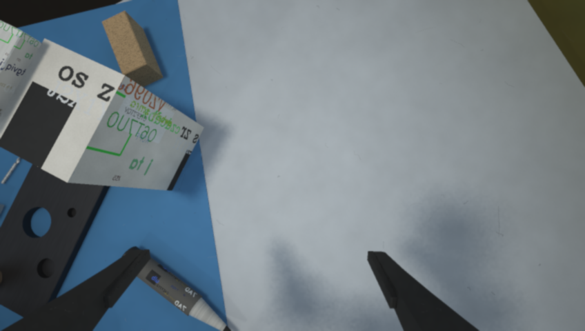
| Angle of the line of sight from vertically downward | 8 deg |
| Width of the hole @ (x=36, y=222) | 3 centimeters |
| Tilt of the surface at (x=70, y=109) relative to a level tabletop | 0 deg |
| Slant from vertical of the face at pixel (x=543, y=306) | 90 deg |
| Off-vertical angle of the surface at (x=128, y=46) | 90 deg |
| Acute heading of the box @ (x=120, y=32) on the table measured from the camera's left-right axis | 65 deg |
